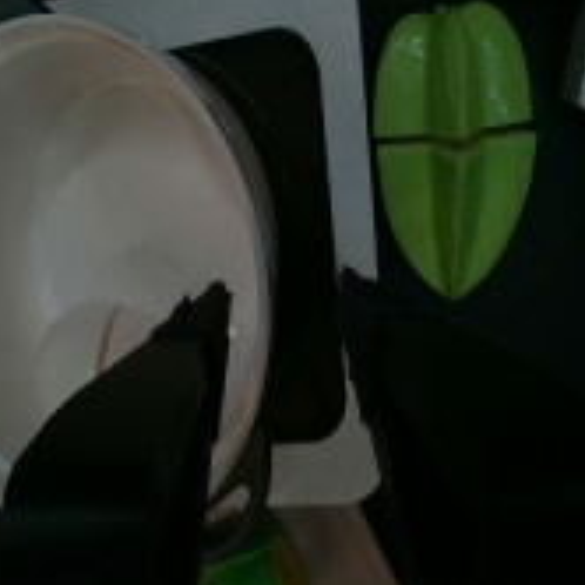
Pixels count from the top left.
How far is the green star-shaped fruit near 463,132 from where the picture was taken, in cm? A rough figure will do. Leave out the unit.
14
How far apart, point to point, are the green star-shaped fruit near 463,132 and point 301,378, in cm? A rough figure will do. Leave out the unit.
8
what is distance of point 139,396 to the camera
Report lengths in cm. A rough figure will do. Leave out the unit.
9
Along the viewing direction, how far away is point 318,547, in cm? A rough figure will do. Leave out the unit.
21
In this photo, does point 96,558 lie less than 10 centimeters from the point the shot was taken from?
Yep.
